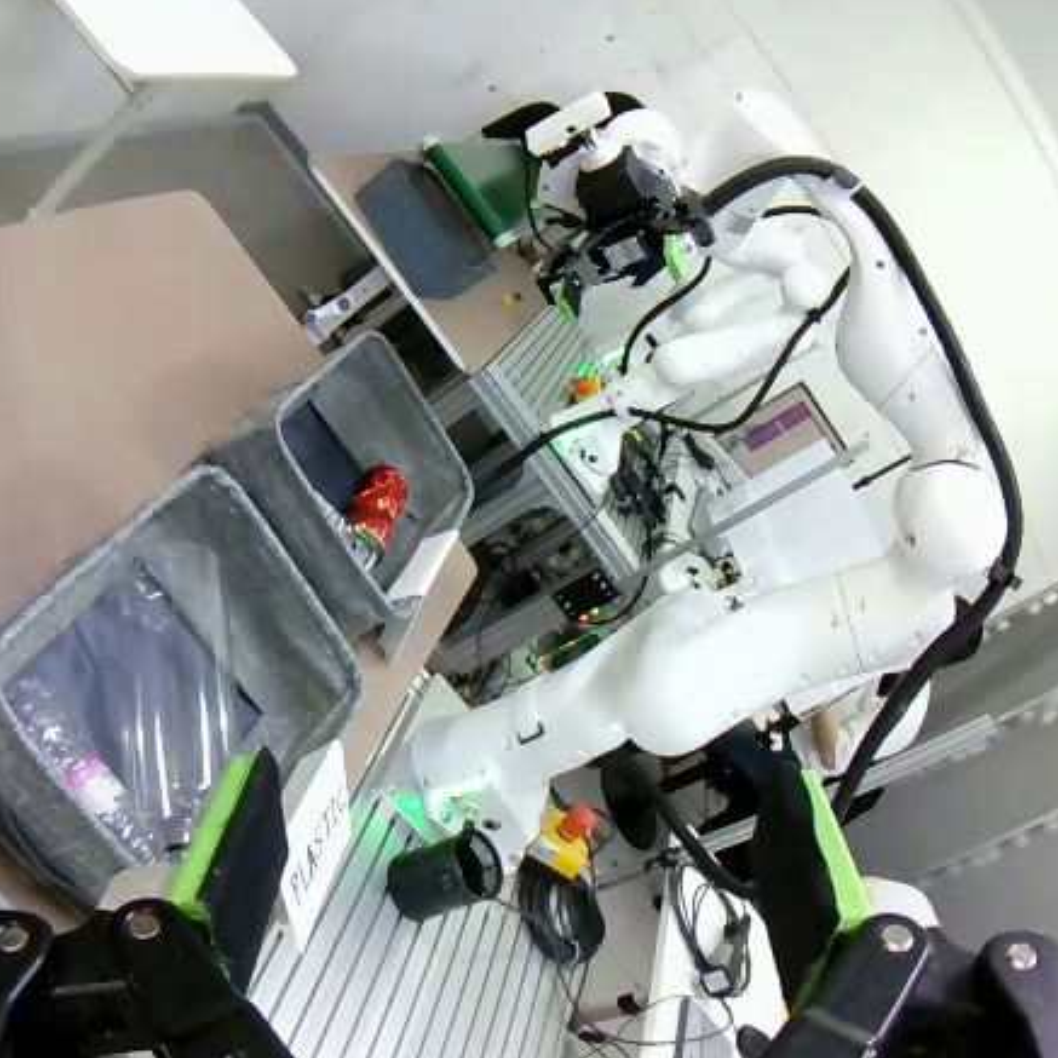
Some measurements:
[request] How long is the black can seen at (453,872) at its longest point?
[reply] 0.125 m.
[request] Estimate, in the real 3D scene, the distance from the red can seen at (378,507) to the black can seen at (453,872).
[reply] 0.390 m.
